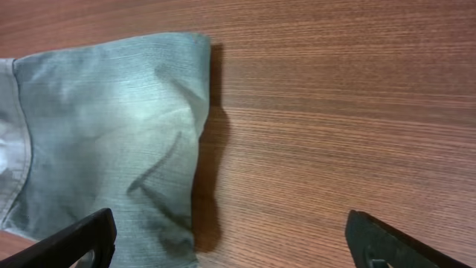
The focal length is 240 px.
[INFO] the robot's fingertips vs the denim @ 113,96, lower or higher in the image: lower
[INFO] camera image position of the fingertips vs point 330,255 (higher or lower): higher
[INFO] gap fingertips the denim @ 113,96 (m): 0.242
